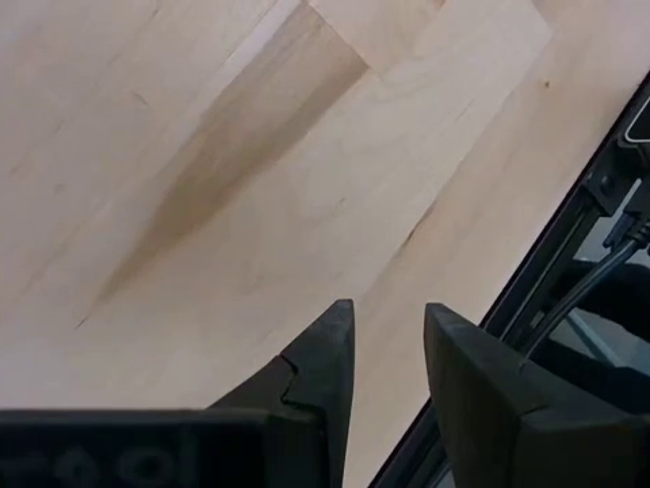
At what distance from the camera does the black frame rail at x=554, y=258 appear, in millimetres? approx. 186 millimetres
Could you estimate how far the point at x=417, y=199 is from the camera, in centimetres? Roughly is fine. approx. 17 centimetres
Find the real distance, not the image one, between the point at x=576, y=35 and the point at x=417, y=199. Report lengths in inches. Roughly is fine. approx. 4 inches
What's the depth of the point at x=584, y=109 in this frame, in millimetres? approx. 185 millimetres
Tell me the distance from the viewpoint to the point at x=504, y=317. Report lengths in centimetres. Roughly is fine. approx. 18 centimetres
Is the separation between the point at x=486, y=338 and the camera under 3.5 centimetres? no
